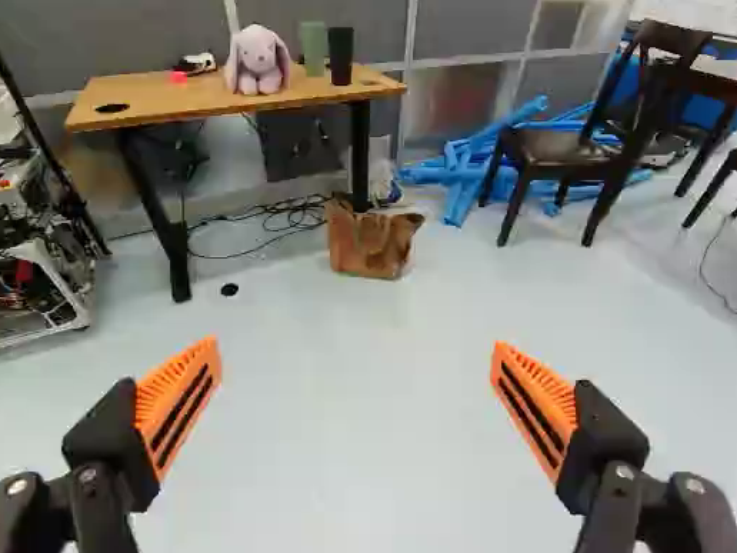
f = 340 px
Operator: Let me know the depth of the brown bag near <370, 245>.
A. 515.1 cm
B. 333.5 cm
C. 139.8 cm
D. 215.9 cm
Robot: C
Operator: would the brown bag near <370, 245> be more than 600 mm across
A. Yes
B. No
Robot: B
